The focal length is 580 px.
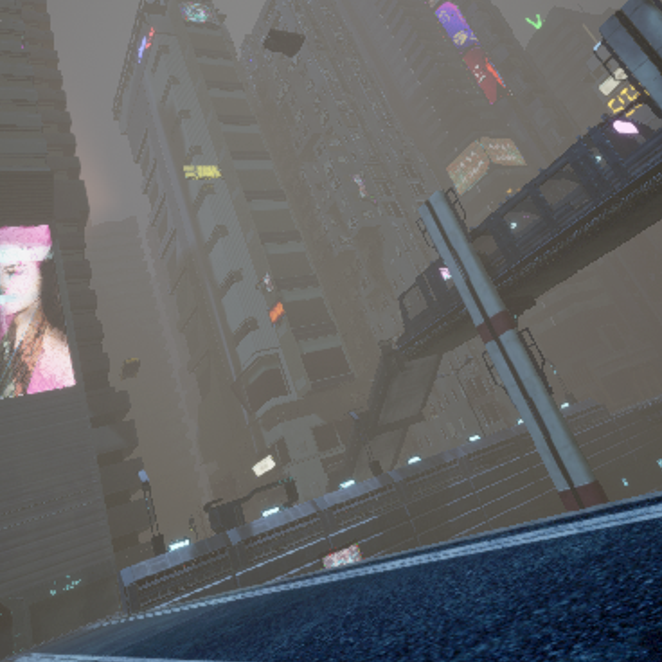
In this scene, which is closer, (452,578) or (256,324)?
(452,578)

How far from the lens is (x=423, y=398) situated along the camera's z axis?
154 feet

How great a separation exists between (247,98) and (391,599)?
7595cm

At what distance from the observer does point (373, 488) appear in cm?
3988

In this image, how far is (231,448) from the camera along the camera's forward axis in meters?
73.5

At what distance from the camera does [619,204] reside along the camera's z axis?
1043 inches

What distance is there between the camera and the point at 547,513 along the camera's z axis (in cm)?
4543

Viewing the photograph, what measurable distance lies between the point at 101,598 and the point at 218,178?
151 feet

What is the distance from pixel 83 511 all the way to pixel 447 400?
4150cm

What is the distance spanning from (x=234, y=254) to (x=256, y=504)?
91.1 feet

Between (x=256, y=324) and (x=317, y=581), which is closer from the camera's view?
(x=317, y=581)

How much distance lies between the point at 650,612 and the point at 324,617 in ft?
14.1

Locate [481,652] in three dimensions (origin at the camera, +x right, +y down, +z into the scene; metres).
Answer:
(0.83, 1.75, 3.62)

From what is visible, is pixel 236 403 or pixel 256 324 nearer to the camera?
pixel 256 324

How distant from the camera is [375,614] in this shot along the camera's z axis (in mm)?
5918

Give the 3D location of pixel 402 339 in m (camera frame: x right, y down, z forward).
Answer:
(4.78, 0.25, 40.62)

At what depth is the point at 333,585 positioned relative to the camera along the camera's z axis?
9.40 m

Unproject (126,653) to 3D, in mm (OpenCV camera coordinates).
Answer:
(-3693, 5623, 11204)

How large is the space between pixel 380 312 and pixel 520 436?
110ft

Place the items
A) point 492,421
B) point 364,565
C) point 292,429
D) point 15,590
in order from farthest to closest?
point 492,421, point 292,429, point 15,590, point 364,565

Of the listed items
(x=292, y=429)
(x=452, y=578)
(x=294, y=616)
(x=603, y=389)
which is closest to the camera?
(x=452, y=578)

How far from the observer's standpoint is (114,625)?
24.2 m

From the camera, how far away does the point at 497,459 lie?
45.9 m
